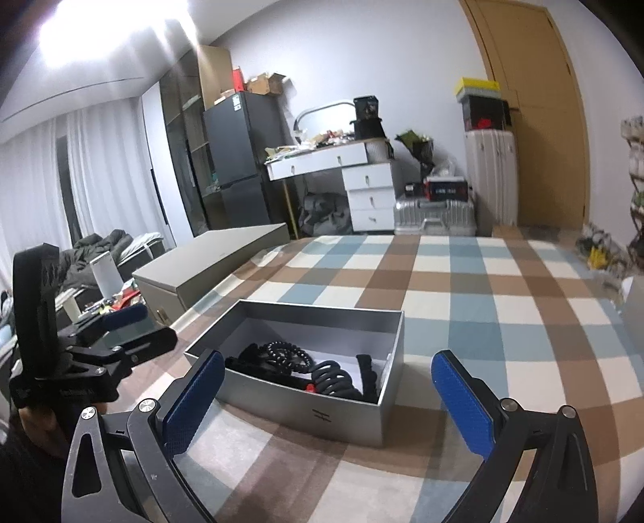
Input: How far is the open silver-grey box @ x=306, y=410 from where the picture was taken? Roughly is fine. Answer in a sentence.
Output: The distance from the camera to the open silver-grey box @ x=306, y=410 comes out to 15 cm.
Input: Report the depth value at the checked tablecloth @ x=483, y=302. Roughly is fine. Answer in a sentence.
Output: Looking through the camera, the checked tablecloth @ x=483, y=302 is about 28 cm away.
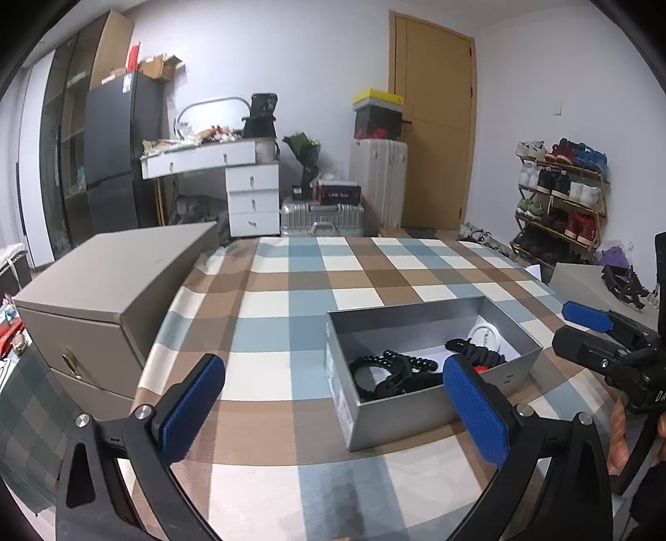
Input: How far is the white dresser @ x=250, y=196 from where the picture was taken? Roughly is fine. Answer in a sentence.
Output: The distance from the camera to the white dresser @ x=250, y=196 comes out to 151 cm.
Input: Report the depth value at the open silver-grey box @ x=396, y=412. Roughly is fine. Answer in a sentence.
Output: Looking through the camera, the open silver-grey box @ x=396, y=412 is about 15 cm away.
